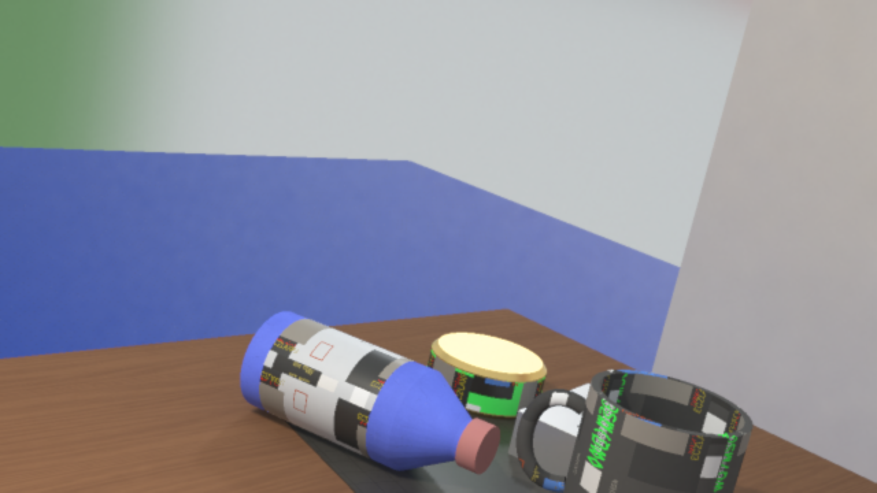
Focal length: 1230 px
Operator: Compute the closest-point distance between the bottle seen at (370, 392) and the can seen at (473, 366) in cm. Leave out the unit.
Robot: 8.1
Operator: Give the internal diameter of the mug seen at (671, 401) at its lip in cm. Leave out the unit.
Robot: 8.4
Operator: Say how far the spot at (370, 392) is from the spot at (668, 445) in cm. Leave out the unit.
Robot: 17.6
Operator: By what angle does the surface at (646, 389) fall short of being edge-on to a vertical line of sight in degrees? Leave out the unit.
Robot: 0
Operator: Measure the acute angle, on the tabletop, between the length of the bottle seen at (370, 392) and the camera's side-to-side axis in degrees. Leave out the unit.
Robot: 30
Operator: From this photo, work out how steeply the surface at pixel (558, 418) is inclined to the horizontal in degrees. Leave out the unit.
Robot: 1
